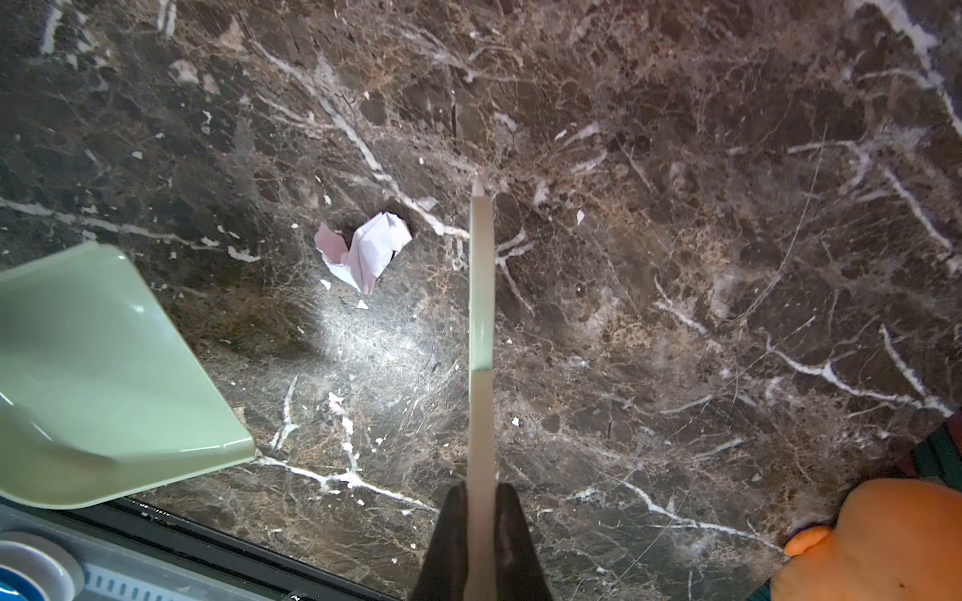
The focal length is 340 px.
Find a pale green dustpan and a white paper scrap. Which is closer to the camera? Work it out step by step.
Pale green dustpan: pixel (118, 420), depth ≈ 19.9 cm
White paper scrap: pixel (382, 236), depth ≈ 22.0 cm
Depths: 19.9 < 22.0
Closer to the camera: pale green dustpan
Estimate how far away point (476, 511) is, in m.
0.08
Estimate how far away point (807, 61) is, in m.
0.20
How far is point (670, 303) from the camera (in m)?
0.25
